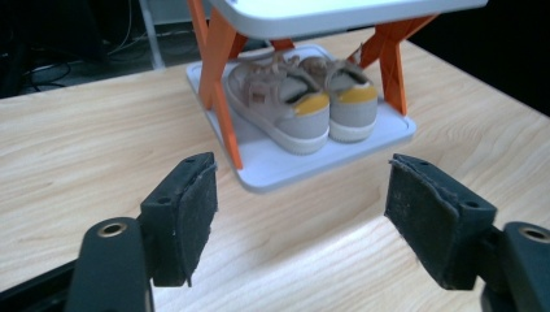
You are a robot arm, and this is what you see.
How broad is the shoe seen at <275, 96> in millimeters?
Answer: 79
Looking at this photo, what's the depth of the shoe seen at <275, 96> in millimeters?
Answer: 294
